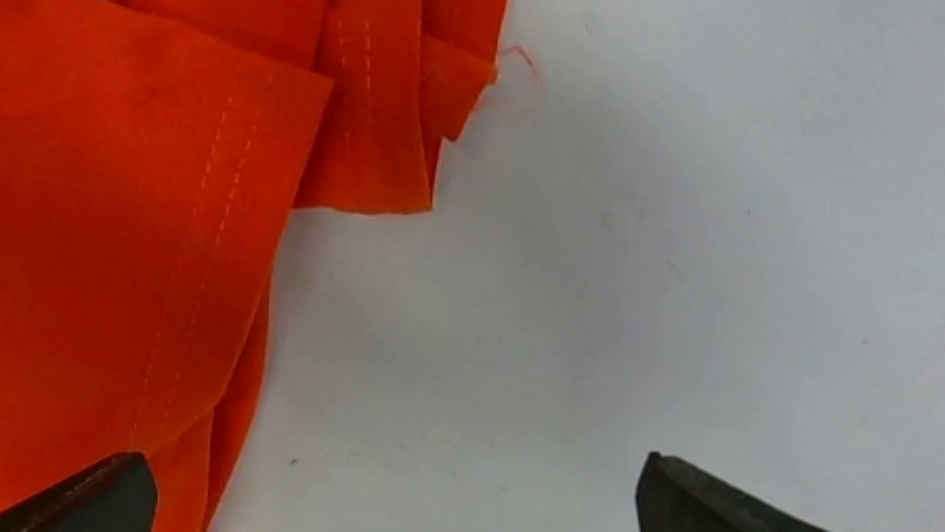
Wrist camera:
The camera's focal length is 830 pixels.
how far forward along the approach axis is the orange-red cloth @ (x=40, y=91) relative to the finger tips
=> 2.1in.
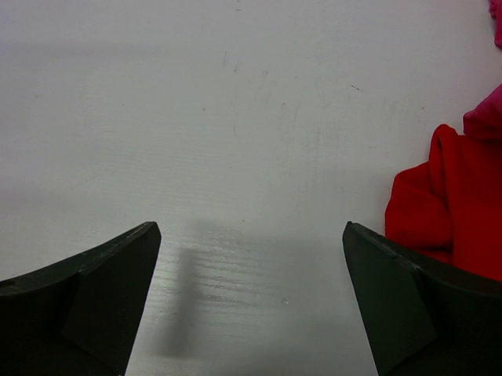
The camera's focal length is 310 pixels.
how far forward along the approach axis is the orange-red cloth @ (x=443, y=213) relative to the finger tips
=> 0.5in.
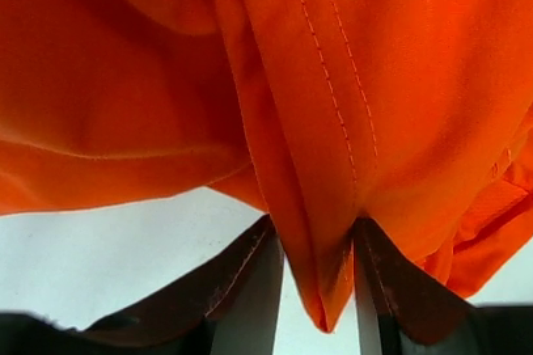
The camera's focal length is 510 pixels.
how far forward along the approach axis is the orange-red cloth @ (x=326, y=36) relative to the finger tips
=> 0.5in.
